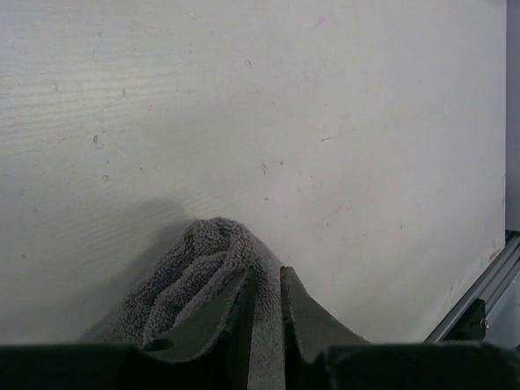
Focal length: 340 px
Is the gripper's aim off the grey towel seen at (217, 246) by no more than 1 inch?
No
